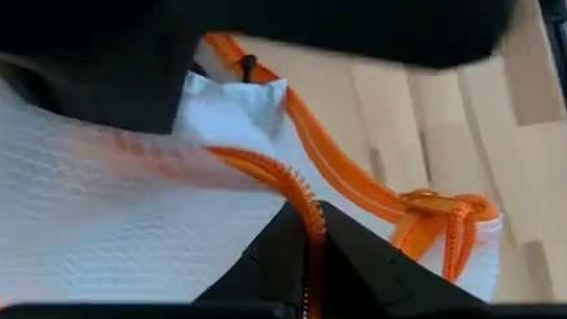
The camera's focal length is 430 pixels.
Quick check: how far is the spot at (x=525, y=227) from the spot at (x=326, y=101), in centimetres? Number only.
18.6
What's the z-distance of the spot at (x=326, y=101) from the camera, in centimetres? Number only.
31.9
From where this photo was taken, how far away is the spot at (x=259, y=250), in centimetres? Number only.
7.6
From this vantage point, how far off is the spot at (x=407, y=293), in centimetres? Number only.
6.2
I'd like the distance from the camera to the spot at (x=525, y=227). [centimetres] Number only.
33.7
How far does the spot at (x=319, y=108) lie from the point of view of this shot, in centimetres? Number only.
31.7
